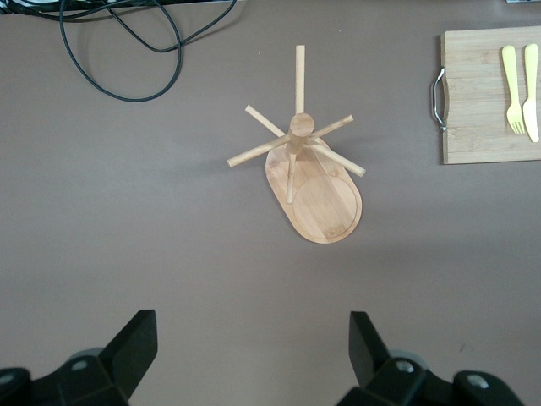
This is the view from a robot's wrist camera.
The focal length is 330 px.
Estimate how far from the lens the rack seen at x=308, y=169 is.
Somewhere near 24.0 inches.

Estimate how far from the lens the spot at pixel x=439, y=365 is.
Somewhere near 25.2 inches.

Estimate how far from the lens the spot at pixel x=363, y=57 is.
Somewhere near 24.0 inches.

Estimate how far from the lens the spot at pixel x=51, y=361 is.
Somewhere near 25.4 inches.

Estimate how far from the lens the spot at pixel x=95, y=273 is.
Somewhere near 25.0 inches.

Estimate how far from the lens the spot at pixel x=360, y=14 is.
Somewhere near 23.8 inches.

